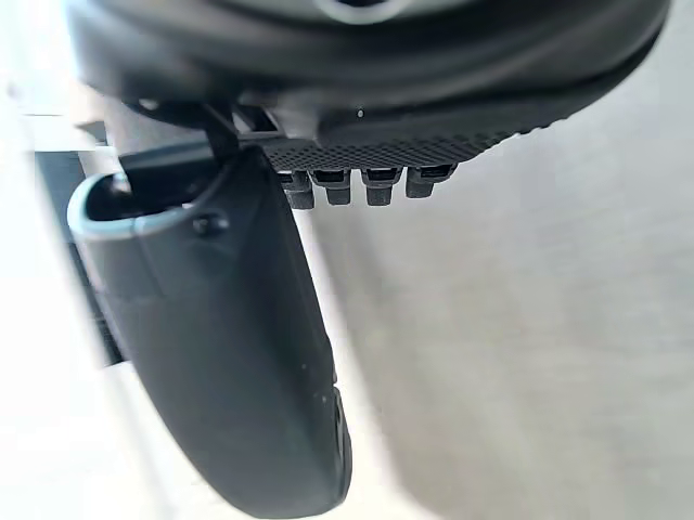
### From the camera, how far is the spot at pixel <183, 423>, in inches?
2.4 inches

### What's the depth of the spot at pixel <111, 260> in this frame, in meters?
0.049 meters

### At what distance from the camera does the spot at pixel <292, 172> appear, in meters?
0.116 meters

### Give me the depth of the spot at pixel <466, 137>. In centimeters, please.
7.3 centimeters

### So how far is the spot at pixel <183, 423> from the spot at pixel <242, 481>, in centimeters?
2.0 centimeters

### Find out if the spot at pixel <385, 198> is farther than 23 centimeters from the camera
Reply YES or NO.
NO

